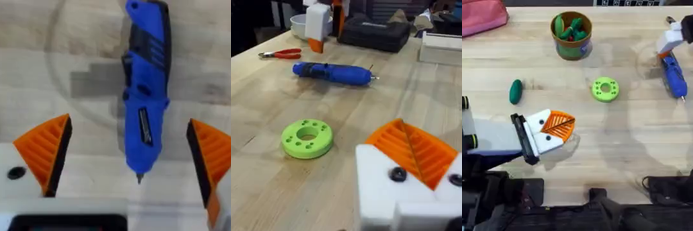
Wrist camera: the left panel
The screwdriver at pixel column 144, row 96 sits 0.26 meters from the camera.
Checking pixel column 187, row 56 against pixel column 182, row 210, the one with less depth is pixel column 187, row 56.
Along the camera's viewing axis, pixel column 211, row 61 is 0.28 meters out.
